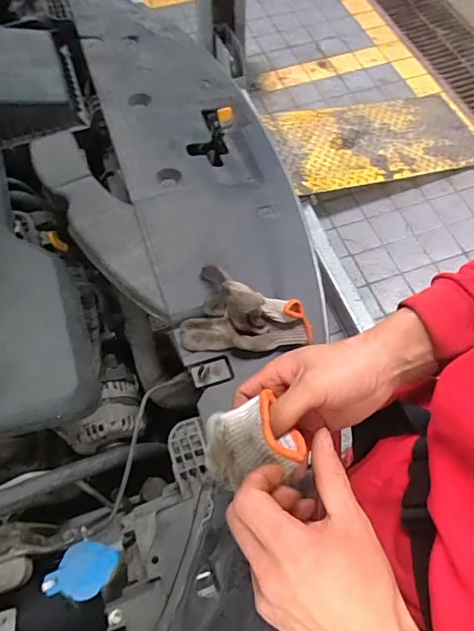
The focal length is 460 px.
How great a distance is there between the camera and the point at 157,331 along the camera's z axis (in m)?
0.748

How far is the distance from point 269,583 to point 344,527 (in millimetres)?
60

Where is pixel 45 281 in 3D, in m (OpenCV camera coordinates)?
(-0.273, -0.049, 0.661)

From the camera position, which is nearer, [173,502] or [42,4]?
[173,502]

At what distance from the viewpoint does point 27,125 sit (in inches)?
34.20

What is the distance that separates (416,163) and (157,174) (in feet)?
5.496

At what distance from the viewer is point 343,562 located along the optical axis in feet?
0.954

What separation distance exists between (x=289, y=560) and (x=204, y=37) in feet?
8.586

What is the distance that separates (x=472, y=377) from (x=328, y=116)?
210.4 centimetres

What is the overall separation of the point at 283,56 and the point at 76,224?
2.341 m

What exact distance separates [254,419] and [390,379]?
12.3cm

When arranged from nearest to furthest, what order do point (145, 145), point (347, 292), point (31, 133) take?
1. point (145, 145)
2. point (31, 133)
3. point (347, 292)

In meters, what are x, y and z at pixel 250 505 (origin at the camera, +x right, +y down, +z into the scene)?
(0.009, 0.127, 0.311)

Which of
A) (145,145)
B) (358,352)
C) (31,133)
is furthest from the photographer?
(31,133)

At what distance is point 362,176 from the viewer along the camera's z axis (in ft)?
6.516

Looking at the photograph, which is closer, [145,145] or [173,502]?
[173,502]

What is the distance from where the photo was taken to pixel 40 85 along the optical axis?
0.854 m

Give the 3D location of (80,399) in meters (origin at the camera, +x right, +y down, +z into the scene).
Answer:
(-0.201, 0.107, 0.597)

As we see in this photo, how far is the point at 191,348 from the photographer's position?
2.024 ft

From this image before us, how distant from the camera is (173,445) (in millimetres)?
563

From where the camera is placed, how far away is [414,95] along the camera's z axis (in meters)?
2.403

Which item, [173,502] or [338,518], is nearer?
[338,518]

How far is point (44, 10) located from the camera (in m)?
0.981
